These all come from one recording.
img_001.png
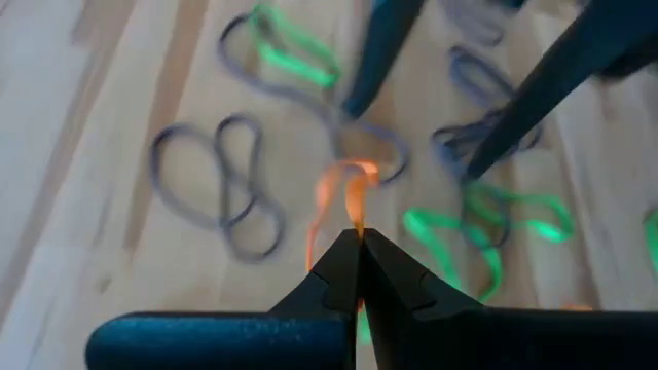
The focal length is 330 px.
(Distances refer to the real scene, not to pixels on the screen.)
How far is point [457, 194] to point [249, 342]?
7.7 in
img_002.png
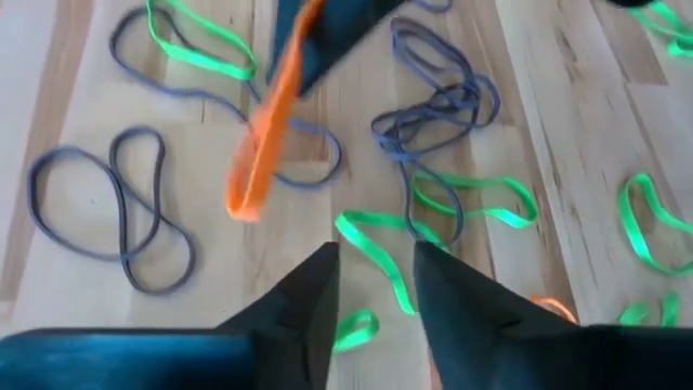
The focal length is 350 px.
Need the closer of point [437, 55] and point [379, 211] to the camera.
point [379, 211]
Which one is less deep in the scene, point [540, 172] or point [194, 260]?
point [194, 260]
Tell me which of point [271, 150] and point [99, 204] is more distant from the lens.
point [99, 204]
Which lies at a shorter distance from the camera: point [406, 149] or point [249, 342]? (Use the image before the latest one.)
point [249, 342]
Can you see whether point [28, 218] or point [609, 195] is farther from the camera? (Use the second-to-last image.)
point [609, 195]
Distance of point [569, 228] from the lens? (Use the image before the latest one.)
8.5 in
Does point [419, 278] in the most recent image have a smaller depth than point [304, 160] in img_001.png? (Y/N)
Y
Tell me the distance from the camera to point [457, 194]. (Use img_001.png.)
8.2 in
